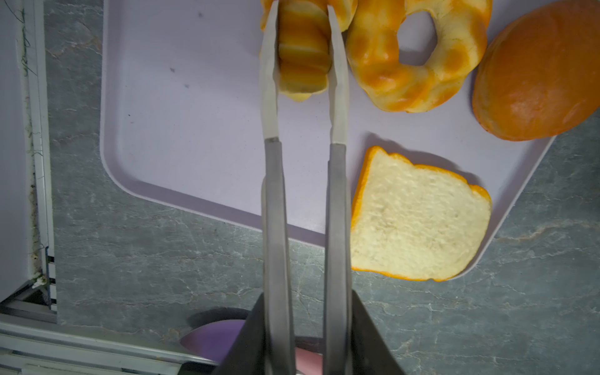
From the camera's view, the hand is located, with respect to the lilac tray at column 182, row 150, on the right.
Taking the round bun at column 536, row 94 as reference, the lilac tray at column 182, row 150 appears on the left side in the photo.
